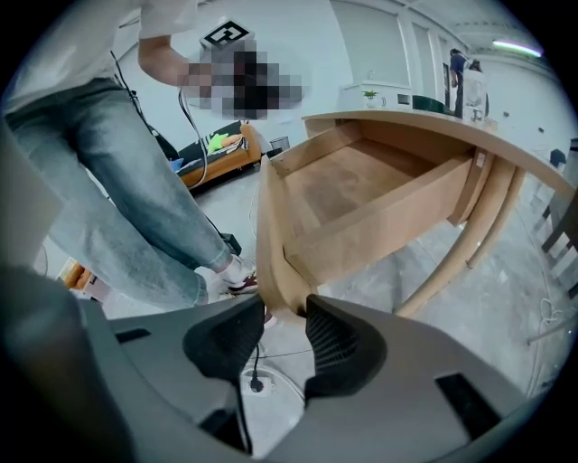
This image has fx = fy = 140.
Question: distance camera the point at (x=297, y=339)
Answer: Roughly 0.33 metres from the viewpoint.

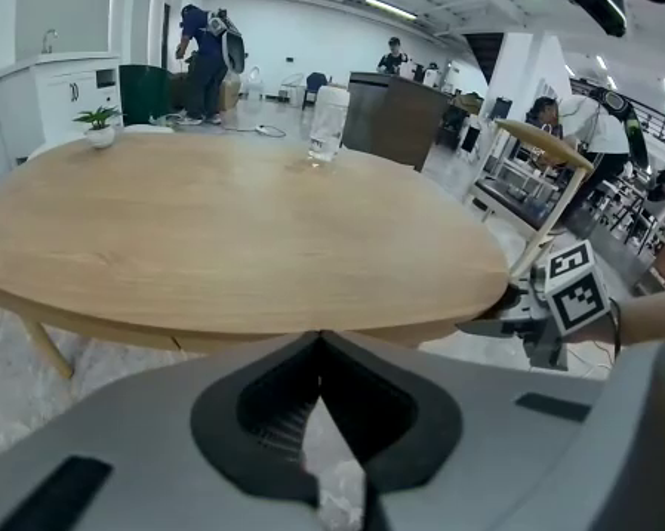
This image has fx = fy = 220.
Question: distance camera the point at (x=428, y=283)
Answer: Roughly 0.23 metres from the viewpoint.

